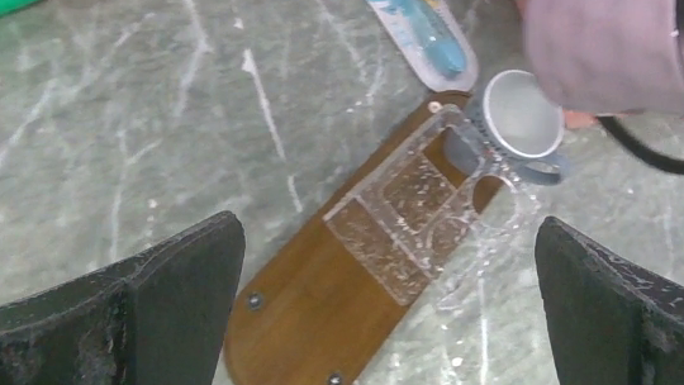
I need to center on the mug @ (617, 63). Shift left or right?
A: left
B: right
Answer: B
What forward advance puts the fingertips level with the mug @ (617, 63)?
A: 4.2 in
B: 2.9 in
C: 1.4 in
D: 2.0 in
Answer: A
